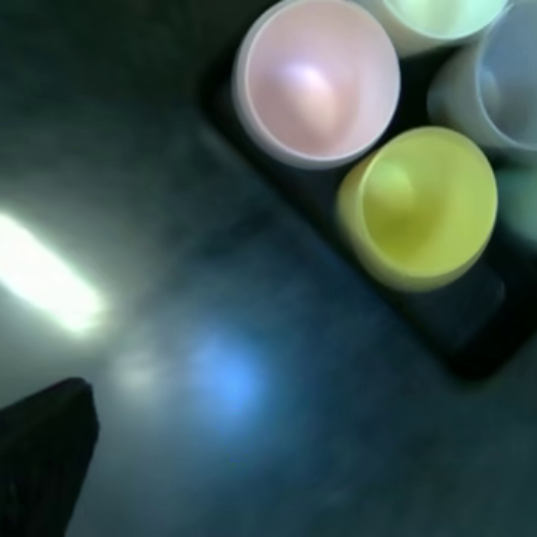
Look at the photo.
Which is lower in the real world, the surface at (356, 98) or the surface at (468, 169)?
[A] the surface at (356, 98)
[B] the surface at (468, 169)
[A] the surface at (356, 98)
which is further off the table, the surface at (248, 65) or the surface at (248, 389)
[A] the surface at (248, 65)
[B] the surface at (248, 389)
[A] the surface at (248, 65)
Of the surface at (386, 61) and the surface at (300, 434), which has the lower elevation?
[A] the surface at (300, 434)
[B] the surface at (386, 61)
[A] the surface at (300, 434)
